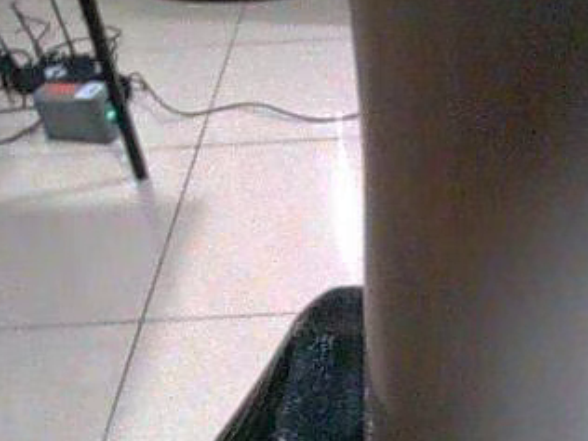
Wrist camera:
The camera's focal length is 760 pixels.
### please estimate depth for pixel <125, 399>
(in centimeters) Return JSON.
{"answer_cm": 103.2}

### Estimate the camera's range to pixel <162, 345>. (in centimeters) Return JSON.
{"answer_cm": 110.3}

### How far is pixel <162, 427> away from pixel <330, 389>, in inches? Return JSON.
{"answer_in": 38.2}

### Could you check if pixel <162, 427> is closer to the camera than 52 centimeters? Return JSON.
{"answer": false}

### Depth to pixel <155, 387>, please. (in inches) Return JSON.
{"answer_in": 40.9}

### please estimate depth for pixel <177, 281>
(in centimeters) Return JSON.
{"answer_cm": 120.9}

